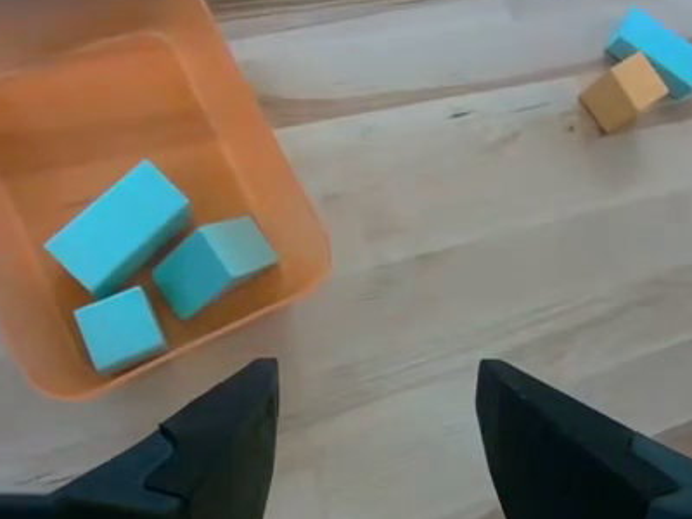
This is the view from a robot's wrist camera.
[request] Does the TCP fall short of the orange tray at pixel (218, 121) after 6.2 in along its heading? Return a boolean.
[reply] true
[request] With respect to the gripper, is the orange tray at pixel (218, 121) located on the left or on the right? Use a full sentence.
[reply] From the hand's current position, the orange tray at pixel (218, 121) is to the left.
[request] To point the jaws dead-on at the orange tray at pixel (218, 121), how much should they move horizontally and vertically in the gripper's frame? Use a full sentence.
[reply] The in-plane displacement from the gripper axis to the orange tray at pixel (218, 121) amounts to 2.9 in left and 1.5 in up.
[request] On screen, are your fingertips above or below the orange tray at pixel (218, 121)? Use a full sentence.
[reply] The fingertips appear below the orange tray at pixel (218, 121) in the photo.
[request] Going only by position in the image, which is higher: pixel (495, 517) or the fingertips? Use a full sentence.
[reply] In the image, the fingertips appear higher than pixel (495, 517).
